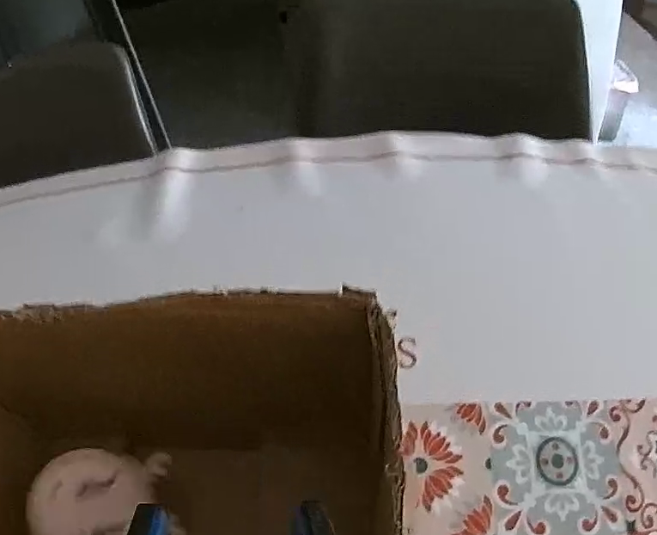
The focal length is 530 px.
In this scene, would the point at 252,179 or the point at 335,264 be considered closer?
the point at 335,264

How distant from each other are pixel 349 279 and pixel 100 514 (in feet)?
0.81

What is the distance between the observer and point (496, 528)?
271 millimetres

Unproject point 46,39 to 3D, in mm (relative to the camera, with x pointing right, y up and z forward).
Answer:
(-776, 723, 1315)

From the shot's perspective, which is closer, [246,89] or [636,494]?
[636,494]

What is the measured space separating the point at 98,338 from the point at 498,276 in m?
0.29

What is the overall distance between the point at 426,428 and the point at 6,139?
0.59 metres

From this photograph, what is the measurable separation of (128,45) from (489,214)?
1.26 m

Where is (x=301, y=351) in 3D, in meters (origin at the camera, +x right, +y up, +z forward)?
(-0.011, -0.035, 0.221)

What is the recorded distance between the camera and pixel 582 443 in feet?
0.99

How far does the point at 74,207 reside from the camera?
0.51m

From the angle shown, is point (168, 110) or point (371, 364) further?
point (168, 110)

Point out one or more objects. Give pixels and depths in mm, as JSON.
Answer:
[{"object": "box", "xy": [392, 445], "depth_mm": 162}]

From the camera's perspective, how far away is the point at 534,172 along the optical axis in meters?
0.48

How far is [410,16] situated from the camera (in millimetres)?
606

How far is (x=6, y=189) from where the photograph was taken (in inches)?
21.89

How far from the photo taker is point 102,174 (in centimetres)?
53.8

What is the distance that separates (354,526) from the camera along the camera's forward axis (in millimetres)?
266
